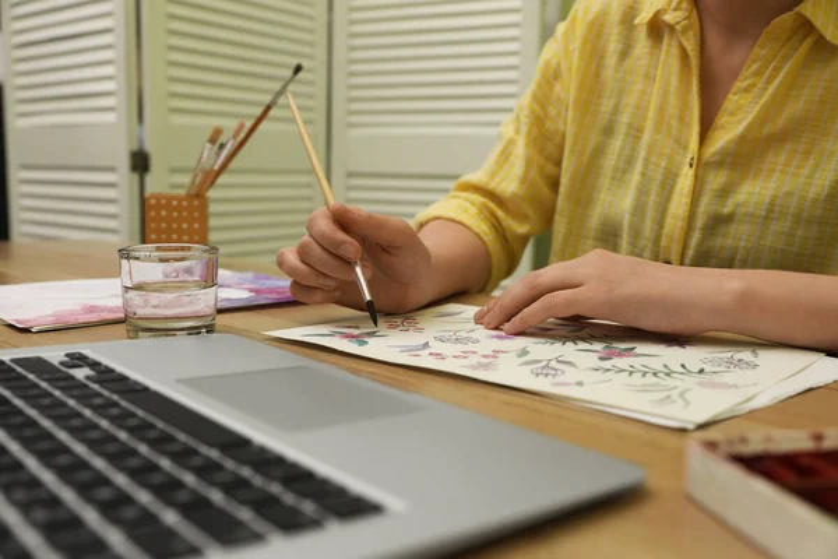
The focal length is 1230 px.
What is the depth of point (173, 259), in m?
0.890
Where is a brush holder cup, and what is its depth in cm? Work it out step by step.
Location: (176, 218)
Endpoints: (144, 214), (207, 221)
Size in pixels = √((207 − 144)² + (221 − 214)²) = 63 px
Real size ≈ 6.8 cm
Depth = focal length × real size / size in pixels = 1230 × 6.8 / 63 = 132.8 cm
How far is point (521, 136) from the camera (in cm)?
126.7
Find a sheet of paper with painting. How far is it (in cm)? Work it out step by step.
Location: (578, 359)
Endpoints: (273, 334), (821, 355)
Size in pixels = √((821 − 273)² + (355 − 334)²) = 548 px
Real size ≈ 37.0 cm
Depth = focal length × real size / size in pixels = 1230 × 37.0 / 548 = 83.0 cm
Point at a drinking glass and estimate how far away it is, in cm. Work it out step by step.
Location: (169, 289)
Endpoints: (123, 291), (217, 287)
Size in pixels = √((217 − 123)² + (291 − 287)²) = 94 px
Real size ≈ 6.7 cm
Depth = focal length × real size / size in pixels = 1230 × 6.7 / 94 = 87.7 cm
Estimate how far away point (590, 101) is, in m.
1.234
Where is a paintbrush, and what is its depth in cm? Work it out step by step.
Location: (330, 201)
Endpoints: (288, 92), (377, 324)
Size in pixels = √((377 − 288)² + (324 − 92)²) = 248 px
Real size ≈ 19.9 cm
Depth = focal length × real size / size in pixels = 1230 × 19.9 / 248 = 98.7 cm
